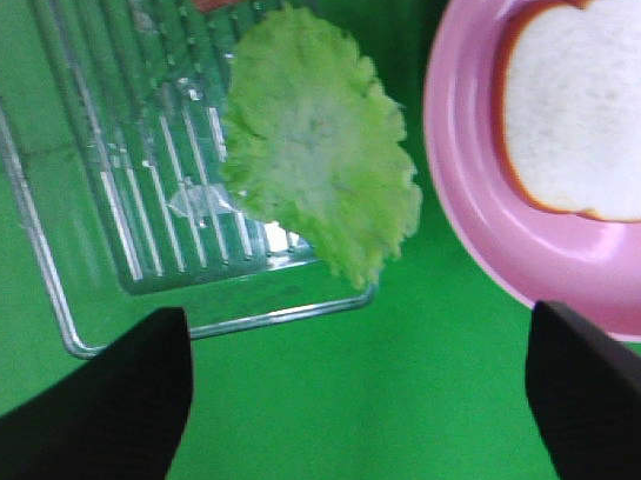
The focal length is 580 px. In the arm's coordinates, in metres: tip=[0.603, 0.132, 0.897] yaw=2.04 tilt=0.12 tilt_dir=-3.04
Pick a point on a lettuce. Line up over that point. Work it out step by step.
Lettuce: pixel (316, 165)
Going straight down, the gripper lands at: (340, 201)
Offset right in the image: about -0.010 m
Offset up in the image: about 0.012 m
Image right, in the arm's axes = (cos(yaw), sin(yaw)) = (cos(2.04), sin(2.04)) = (-0.452, 0.892)
Image up, in the arm's axes = (-sin(yaw), cos(yaw)) = (-0.892, -0.452)
Move = offset right * image right + offset up * image up = -0.010 * (-0.452, 0.892) + 0.012 * (-0.892, -0.452) = (-0.006, -0.014) m
Goal = tip + move = (0.603, 0.132) + (-0.006, -0.014) = (0.597, 0.118) m
Distance to move = sqrt((-0.006)^2 + (-0.014)^2) = 0.015 m
Lined up before the move (within 0.02 m)? 0.015 < 0.02, so yes
